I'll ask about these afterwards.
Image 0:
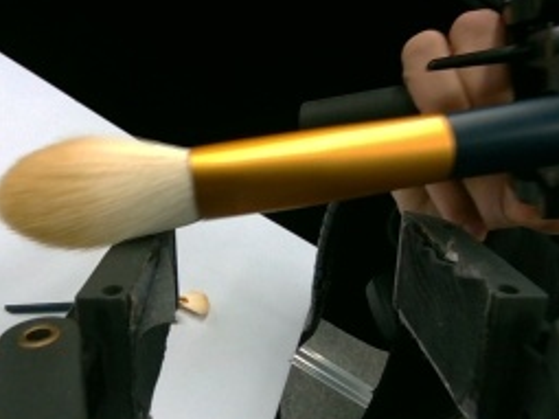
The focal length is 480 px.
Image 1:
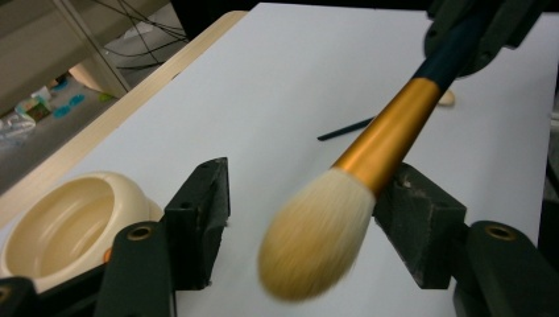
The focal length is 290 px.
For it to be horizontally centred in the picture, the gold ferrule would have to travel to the left.
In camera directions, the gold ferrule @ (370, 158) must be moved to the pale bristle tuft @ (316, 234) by 1.8 cm to the left, 2.0 cm down and 1.1 cm back.
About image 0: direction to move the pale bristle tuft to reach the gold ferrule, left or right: right
